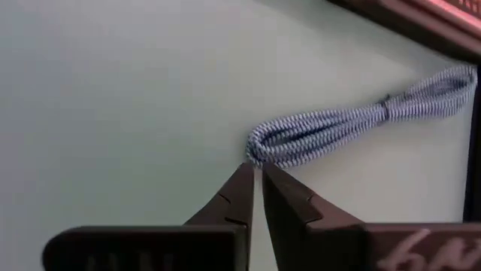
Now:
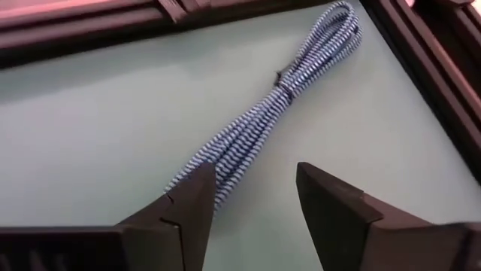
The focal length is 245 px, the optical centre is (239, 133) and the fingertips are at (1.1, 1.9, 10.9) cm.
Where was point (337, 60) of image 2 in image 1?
[436, 117]
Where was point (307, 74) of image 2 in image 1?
[408, 111]
